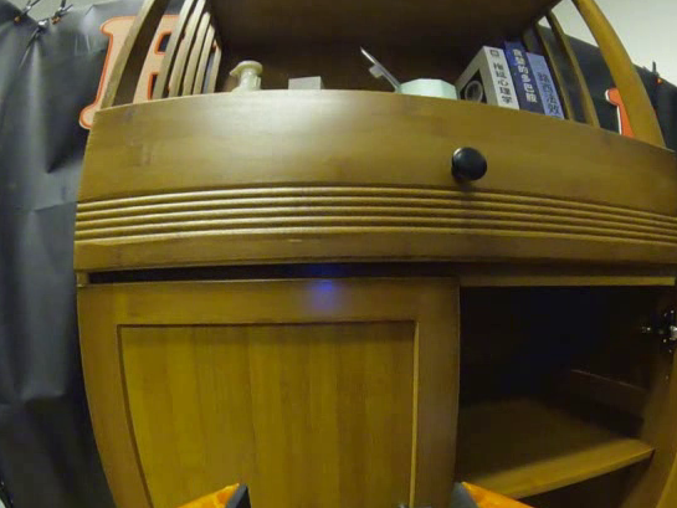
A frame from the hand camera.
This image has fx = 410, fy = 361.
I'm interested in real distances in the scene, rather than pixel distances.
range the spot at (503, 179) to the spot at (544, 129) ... 0.078 m.
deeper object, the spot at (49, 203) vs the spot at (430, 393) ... The spot at (49, 203).
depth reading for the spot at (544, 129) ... 0.297 m.
